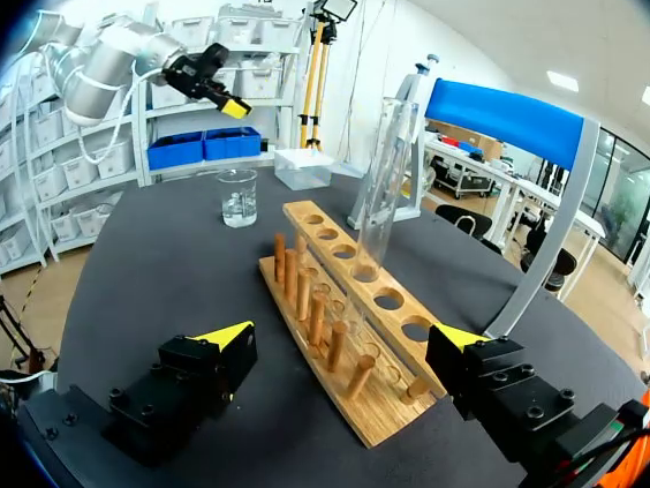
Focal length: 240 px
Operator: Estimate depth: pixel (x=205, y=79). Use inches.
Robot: 12.9 inches
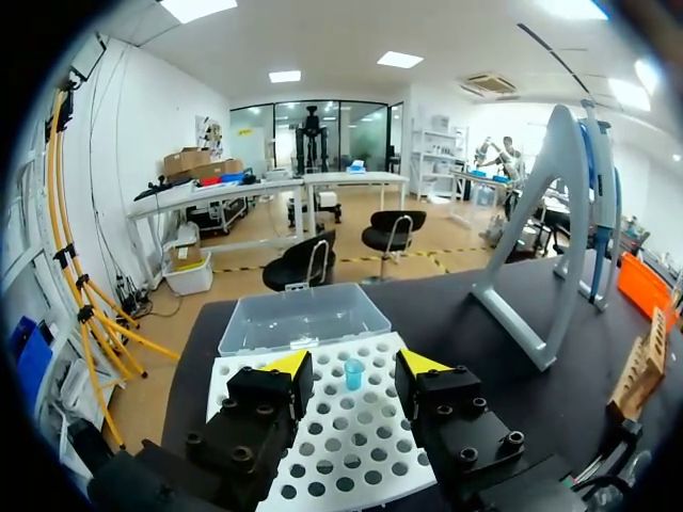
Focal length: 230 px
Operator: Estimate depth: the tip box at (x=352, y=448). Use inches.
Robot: 3.3 inches
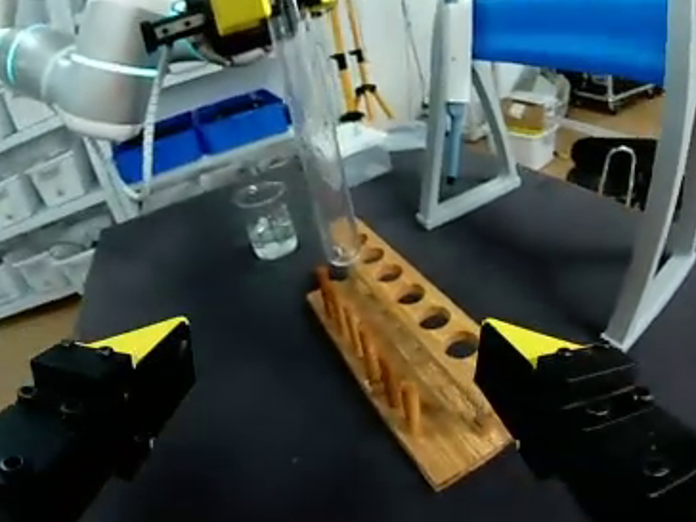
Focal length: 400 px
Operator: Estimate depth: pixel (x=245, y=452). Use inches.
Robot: 11.3 inches
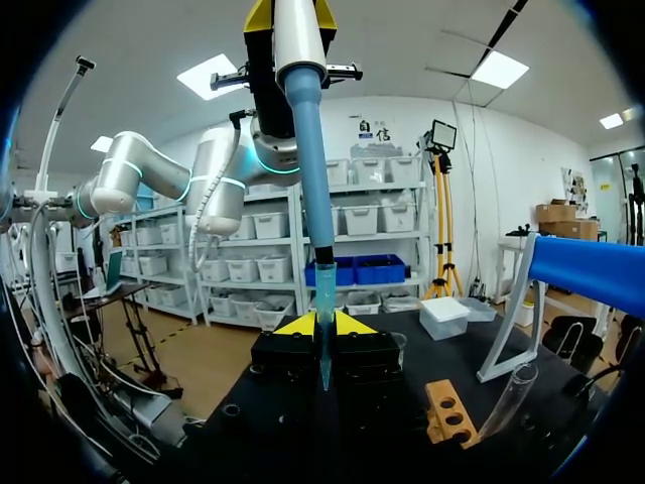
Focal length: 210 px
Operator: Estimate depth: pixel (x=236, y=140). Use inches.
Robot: 9.8 inches
